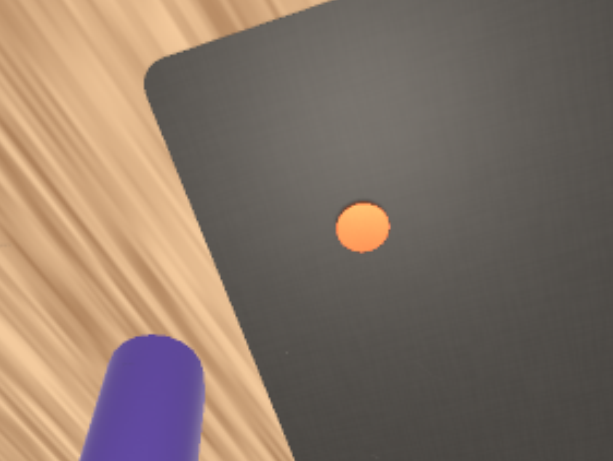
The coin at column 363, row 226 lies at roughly 25.2 centimeters from the camera.
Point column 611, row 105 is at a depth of 23.9 centimeters.
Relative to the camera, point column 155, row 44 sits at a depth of 23.0 centimeters.
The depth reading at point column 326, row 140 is 24.2 centimeters.
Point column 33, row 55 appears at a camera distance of 23.0 centimeters.
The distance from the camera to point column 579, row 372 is 28.0 centimeters.
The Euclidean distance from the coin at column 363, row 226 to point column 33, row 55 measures 11.8 centimeters.
